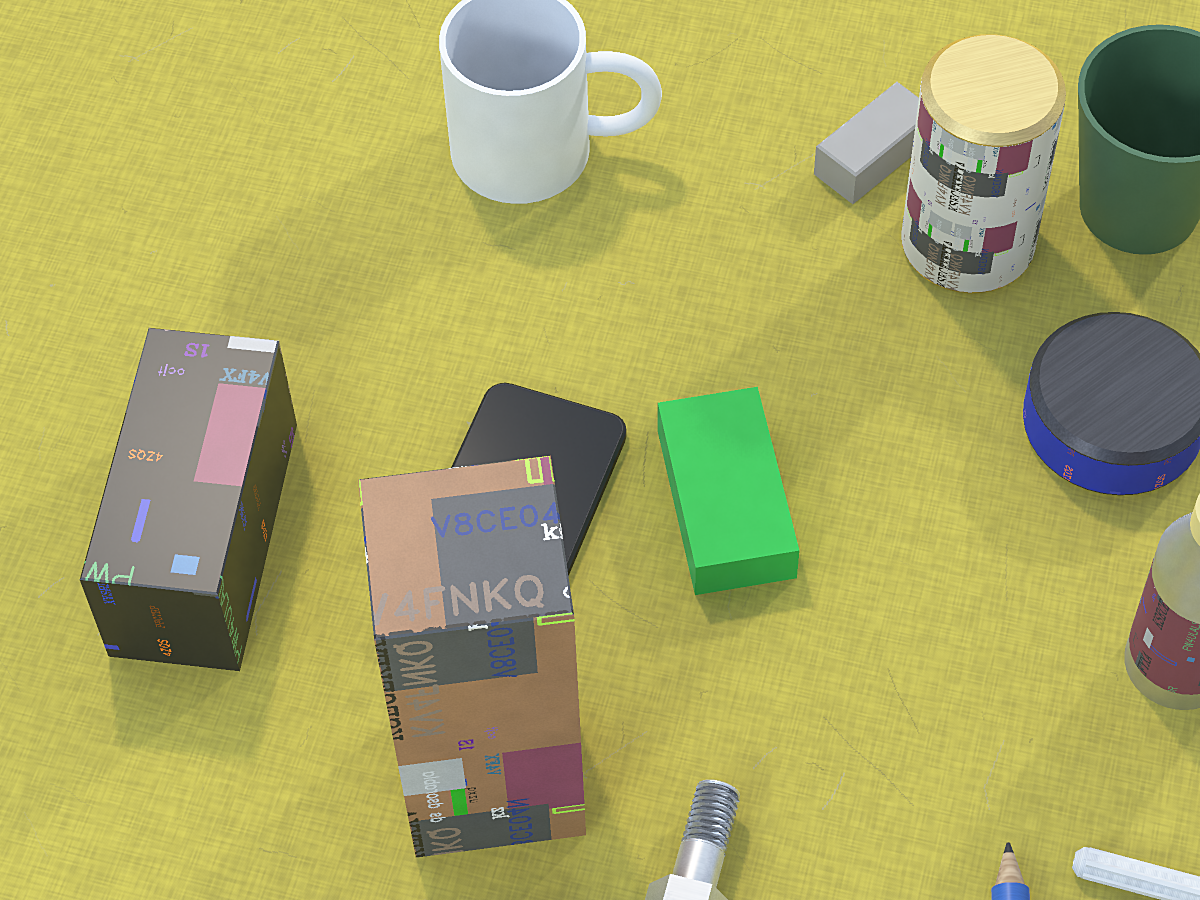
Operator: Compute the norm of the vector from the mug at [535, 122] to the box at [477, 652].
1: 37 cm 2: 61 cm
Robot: 1
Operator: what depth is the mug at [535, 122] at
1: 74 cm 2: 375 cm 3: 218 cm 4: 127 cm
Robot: 4
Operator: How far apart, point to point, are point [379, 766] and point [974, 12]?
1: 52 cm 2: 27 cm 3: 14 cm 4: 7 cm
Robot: 1
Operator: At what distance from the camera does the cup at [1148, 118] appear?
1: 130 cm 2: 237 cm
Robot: 1
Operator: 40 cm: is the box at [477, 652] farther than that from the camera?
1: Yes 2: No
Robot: 1
